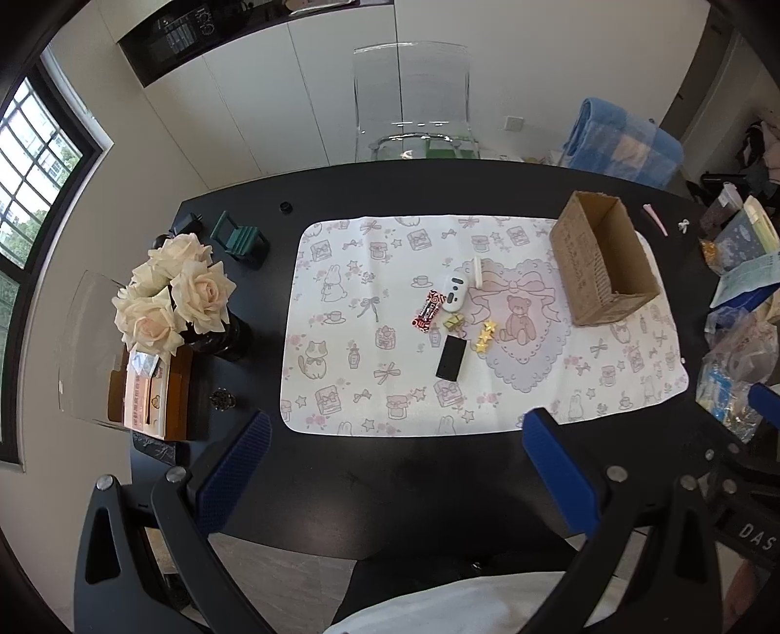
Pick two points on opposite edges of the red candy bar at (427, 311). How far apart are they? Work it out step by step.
Real size ~ 6.5 cm
Endpoints: (418, 328), (438, 292)
Size in the image = sqrt((438 - 418)**2 + (328 - 292)**2) = 41 px
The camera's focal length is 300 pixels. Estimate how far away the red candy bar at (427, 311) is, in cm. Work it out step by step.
Distance from the camera = focal length * real size / size in the image = 300 * 6.5 / 41 = 47.6 cm
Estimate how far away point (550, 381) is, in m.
0.432
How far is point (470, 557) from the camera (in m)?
0.346
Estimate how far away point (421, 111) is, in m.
1.152
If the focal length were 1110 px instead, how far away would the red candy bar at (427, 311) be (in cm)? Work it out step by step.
Distance from the camera = focal length * real size / size in the image = 1110 * 6.5 / 41 = 176.0 cm
